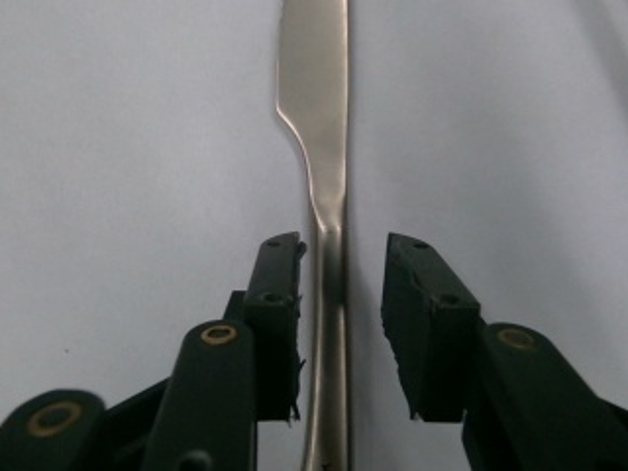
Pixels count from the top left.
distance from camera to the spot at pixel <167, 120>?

about 11.9 cm

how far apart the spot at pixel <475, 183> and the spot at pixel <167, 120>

about 9.0 cm

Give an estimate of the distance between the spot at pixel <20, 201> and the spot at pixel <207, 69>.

about 6.4 cm

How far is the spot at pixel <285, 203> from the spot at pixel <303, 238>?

about 1.1 cm

